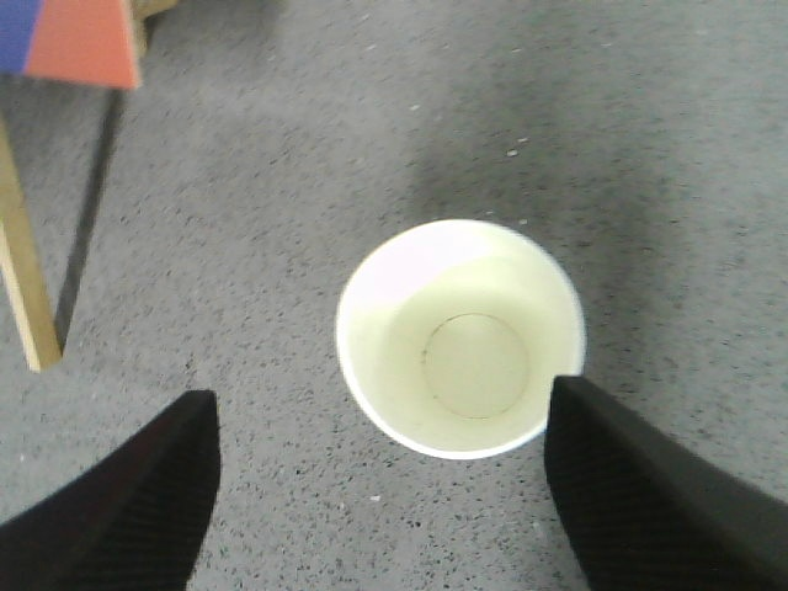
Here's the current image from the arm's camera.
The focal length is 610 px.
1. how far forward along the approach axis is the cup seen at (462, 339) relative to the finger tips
202 millimeters
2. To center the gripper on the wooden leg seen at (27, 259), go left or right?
Left
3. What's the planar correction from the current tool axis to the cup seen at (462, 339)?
Right by 49 millimeters and down by 89 millimeters
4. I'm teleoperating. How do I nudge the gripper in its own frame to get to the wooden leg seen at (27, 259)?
Left by 197 millimeters, down by 50 millimeters and forward by 229 millimeters
